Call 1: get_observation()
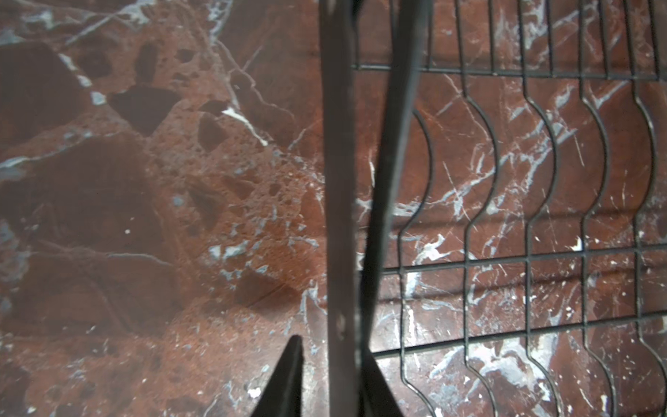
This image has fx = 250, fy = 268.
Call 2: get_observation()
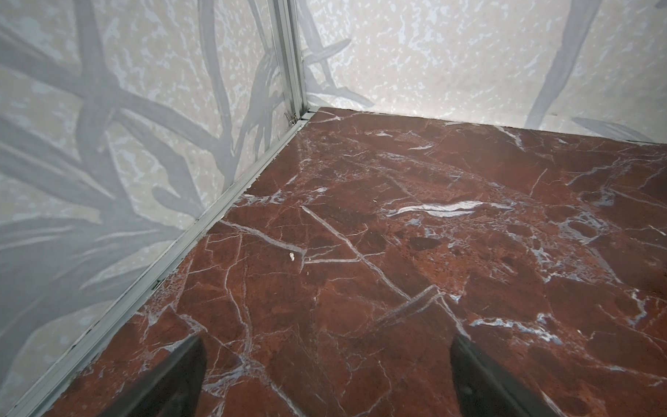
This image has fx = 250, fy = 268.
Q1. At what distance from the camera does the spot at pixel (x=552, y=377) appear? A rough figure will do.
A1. about 15 centimetres

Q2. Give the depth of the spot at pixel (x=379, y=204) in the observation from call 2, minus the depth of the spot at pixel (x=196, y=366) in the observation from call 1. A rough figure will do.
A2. 14 centimetres

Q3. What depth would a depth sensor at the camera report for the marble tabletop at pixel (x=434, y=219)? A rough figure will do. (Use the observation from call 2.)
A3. about 25 centimetres

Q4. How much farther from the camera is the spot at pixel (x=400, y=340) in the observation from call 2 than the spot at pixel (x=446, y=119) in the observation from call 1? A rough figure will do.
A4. 2 centimetres

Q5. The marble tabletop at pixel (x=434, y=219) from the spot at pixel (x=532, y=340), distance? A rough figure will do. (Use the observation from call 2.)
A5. about 11 centimetres

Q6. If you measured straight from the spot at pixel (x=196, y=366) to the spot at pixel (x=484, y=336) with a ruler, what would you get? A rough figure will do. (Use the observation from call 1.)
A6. about 17 centimetres

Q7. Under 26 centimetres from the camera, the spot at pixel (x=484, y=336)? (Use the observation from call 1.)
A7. yep

